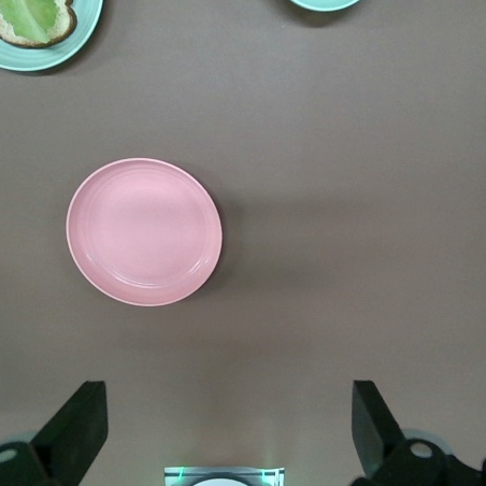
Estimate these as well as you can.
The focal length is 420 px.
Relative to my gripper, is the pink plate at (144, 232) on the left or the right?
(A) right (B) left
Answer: (B) left
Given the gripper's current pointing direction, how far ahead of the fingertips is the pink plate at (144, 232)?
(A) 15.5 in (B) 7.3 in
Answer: (A) 15.5 in
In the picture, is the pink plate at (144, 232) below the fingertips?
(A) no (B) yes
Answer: (A) no
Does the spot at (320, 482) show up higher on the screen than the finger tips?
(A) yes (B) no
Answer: (B) no
